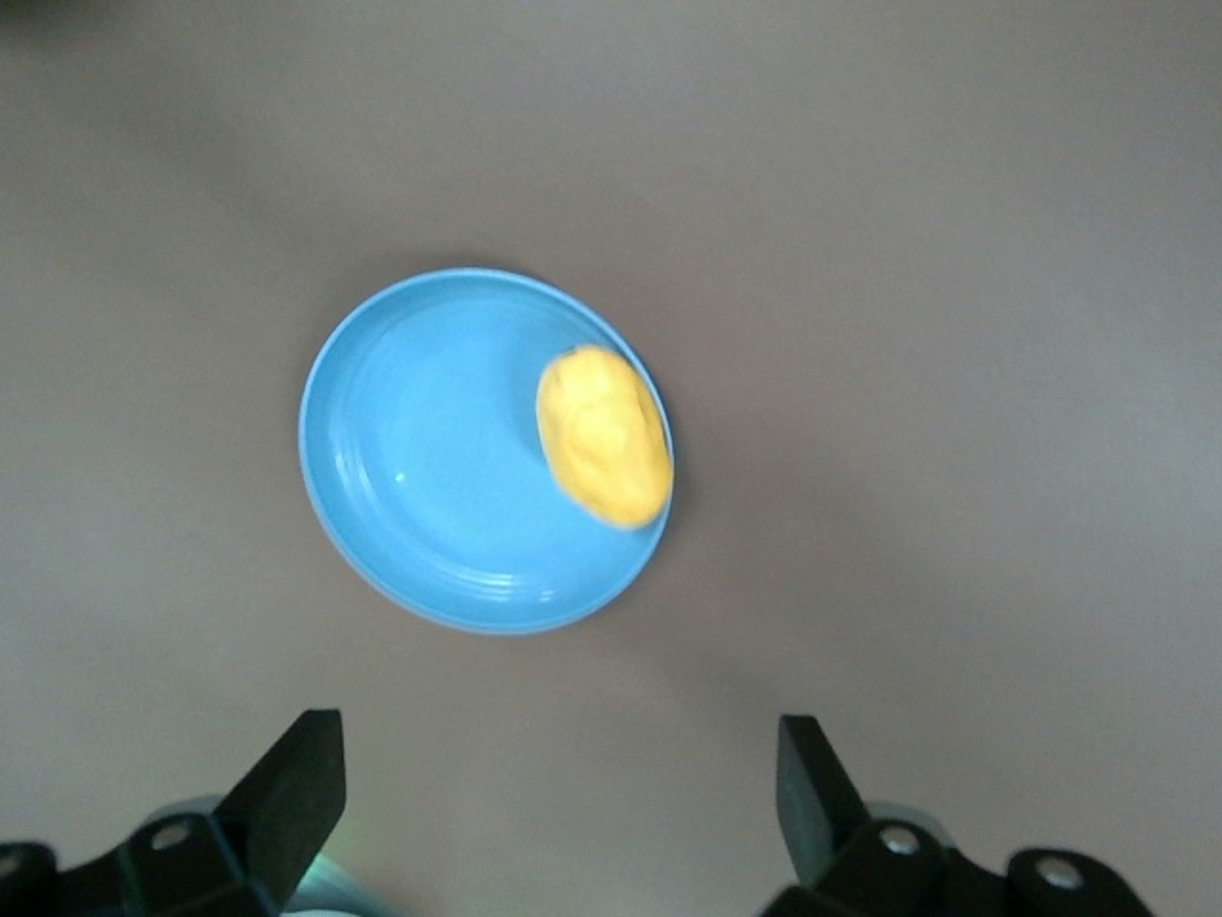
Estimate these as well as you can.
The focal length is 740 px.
Judging by the image, how wide do you think the potato is? No need to be exact. Answer: Approx. 0.05 m.
Figure out the length of the potato. No need to be exact. Answer: Approx. 0.09 m.
Tell which is farther away: the plate or the potato. Answer: The plate.
Determine the distance from the plate at (x=449, y=505) to the potato at (x=606, y=436). No need to be exact. Answer: Approx. 0.12 m.
